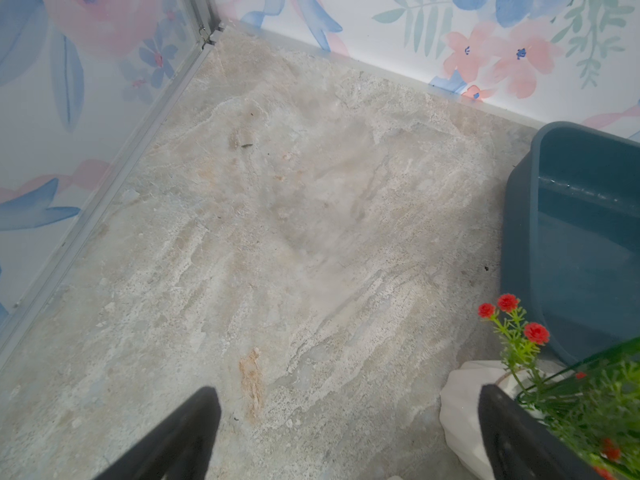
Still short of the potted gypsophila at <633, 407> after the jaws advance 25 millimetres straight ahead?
no
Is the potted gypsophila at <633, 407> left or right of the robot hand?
right
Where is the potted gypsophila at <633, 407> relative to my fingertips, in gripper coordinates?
125 millimetres to the right, 25 millimetres down, 13 millimetres forward
